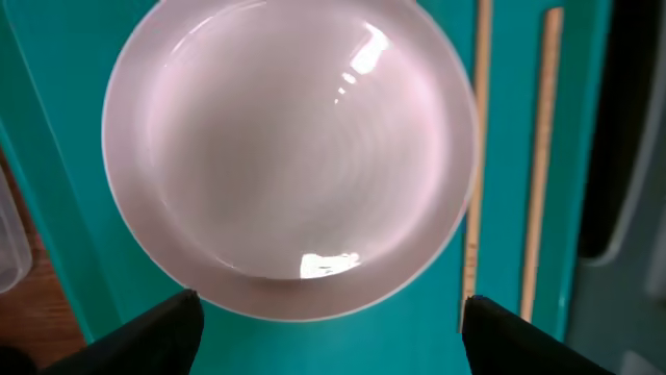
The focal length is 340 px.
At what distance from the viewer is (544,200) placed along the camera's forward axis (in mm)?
202

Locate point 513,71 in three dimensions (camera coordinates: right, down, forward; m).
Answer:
(0.096, -0.063, 0.180)

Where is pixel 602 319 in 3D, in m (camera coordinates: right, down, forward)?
(0.157, 0.077, 0.196)

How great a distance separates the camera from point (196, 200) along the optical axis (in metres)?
0.191

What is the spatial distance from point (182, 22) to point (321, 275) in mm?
154

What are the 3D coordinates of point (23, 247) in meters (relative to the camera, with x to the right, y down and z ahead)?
(-0.180, 0.034, 0.194)

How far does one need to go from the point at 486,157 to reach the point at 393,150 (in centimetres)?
5.5

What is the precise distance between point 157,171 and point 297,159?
76mm

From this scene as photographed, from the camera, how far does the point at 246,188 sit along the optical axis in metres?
0.191

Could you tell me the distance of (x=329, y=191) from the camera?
0.195 meters

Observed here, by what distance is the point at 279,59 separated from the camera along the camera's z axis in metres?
0.171

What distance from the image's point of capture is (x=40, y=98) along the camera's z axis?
0.173m

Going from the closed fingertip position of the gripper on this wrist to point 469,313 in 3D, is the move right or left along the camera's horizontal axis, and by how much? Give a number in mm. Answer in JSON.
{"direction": "right", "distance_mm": 38}

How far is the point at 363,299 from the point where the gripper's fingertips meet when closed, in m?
0.109

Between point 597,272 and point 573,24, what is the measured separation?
139 millimetres

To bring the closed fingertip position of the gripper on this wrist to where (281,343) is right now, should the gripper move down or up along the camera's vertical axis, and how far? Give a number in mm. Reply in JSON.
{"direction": "down", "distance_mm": 72}

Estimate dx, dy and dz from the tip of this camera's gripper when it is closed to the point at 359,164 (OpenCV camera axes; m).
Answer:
(0.015, -0.047, 0.096)

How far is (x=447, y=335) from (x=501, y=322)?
0.588 feet

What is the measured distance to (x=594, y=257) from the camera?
0.196 meters

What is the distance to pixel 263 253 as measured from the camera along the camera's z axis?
0.204 m

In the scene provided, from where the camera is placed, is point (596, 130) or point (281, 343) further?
point (281, 343)

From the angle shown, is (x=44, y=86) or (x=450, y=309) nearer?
(x=44, y=86)

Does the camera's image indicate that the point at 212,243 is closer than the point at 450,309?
Yes

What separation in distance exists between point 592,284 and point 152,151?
0.264 meters

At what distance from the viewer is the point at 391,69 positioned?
0.174m
